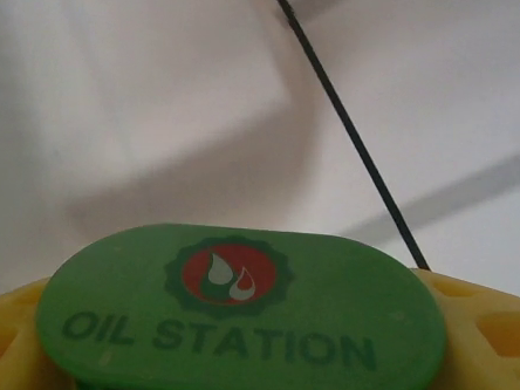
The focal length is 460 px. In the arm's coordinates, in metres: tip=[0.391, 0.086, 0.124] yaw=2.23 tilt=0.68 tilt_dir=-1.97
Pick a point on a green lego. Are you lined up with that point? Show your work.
Green lego: at (240, 317)
Going straight down, the gripper lands at: (238, 299)
Offset right in the picture ≈ 0.011 m
Offset up in the picture ≈ 0.004 m
Picture right, in the arm's axes = (cos(yaw), sin(yaw)) = (cos(2.23), sin(2.23)) = (-0.612, 0.790)
Picture up, in the arm's axes = (-sin(yaw), cos(yaw)) = (-0.790, -0.612)
Move = offset right × picture right + offset up × picture up = 0.011 × (-0.612, 0.790) + 0.004 × (-0.790, -0.612) = (-0.010, 0.006) m
New position = tip + move = (0.391, 0.086) + (-0.010, 0.006) = (0.381, 0.092) m
Distance to move = √((-0.010)² + 0.006²) = 0.012 m
Lined up (within 0.02 m)? 0.012 < 0.02, so yes
